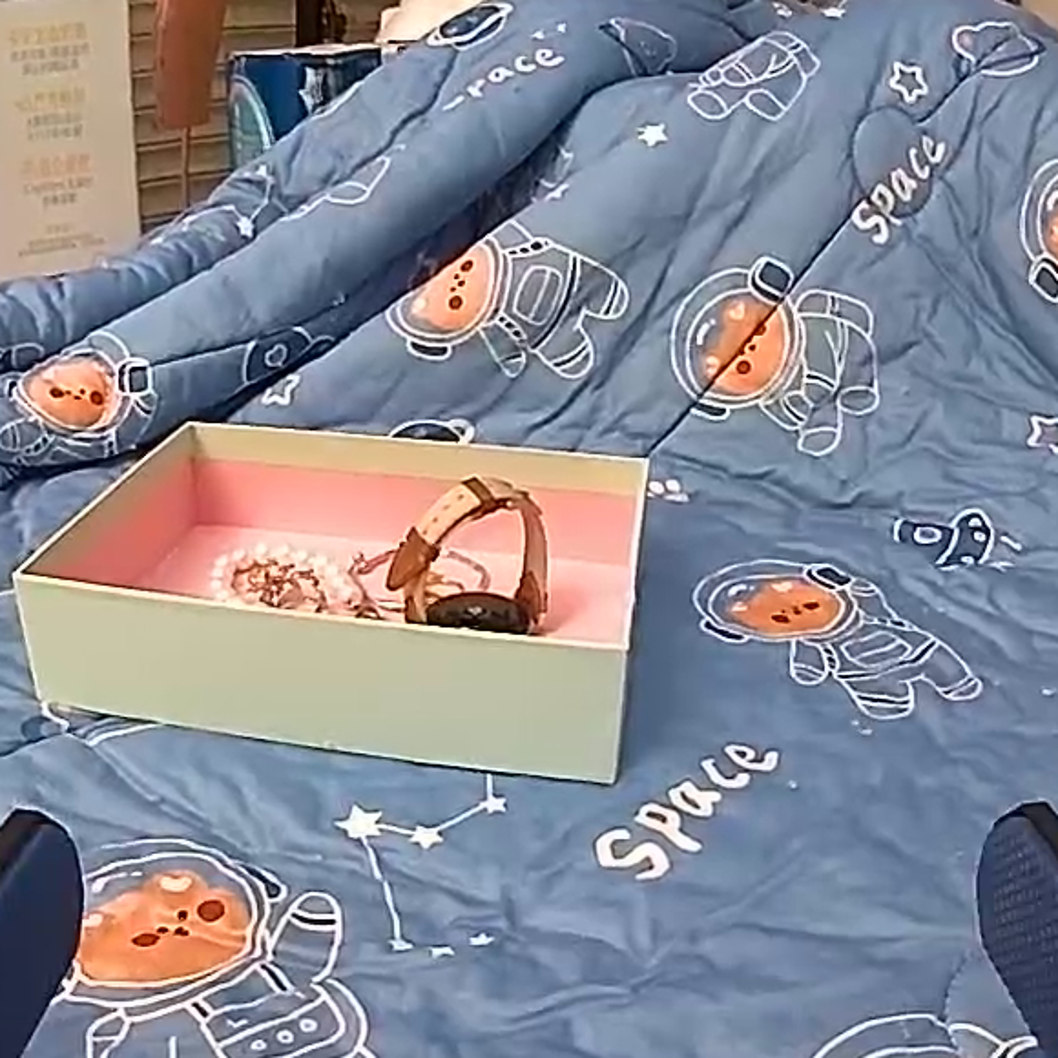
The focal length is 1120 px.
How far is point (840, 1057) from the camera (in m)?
0.234
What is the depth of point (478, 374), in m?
0.547
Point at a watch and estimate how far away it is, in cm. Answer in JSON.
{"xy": [531, 602], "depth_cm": 41.4}
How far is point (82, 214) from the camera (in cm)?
74.3
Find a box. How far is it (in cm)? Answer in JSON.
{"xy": [117, 619], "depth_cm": 33.6}
